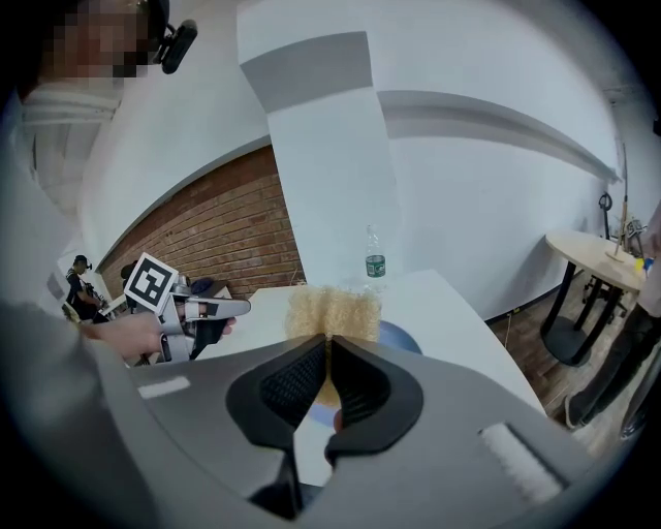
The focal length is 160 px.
What is the distance between the yellow sponge at (332, 313) and the spot at (347, 159), measured point to point in millimetres? Tell me briefly. -> My estimate is 538mm.
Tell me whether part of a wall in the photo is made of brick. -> Yes, it is.
How far away from the viewer does the yellow sponge at (332, 313) sit in millimetres? Tell me briefly. -> 114mm or so.
Of the two, the spot at (347, 159) and the spot at (218, 210), which is closest to the camera? Tell me briefly. -> Going with the spot at (347, 159).
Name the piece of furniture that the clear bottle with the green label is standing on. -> The white table
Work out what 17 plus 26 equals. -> 43
How far away from the viewer does the spot at (245, 147) sit in millimetres? Tell me briefly. -> The spot at (245, 147) sits about 559mm away.
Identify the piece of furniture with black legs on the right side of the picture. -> It is a small round table with a light-coloured top.
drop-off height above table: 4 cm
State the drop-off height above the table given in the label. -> 4 cm
